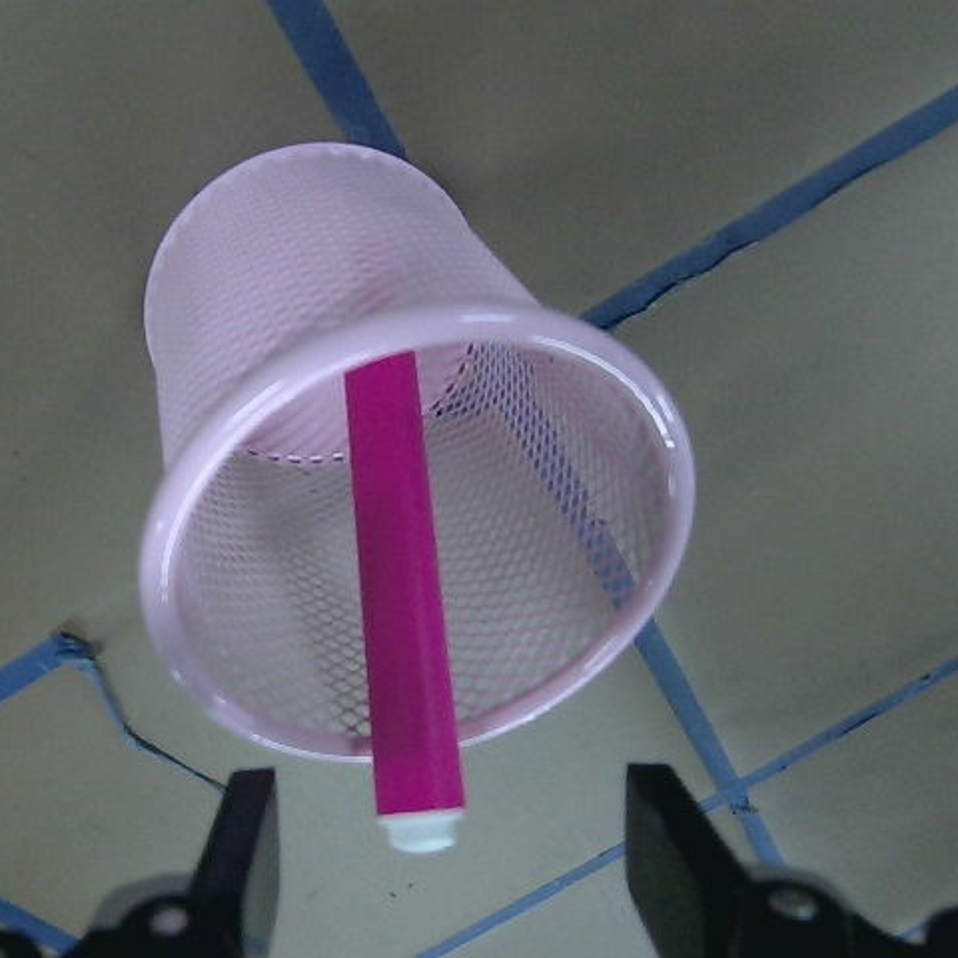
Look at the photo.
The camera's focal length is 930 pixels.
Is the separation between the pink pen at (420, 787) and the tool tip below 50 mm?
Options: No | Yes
Yes
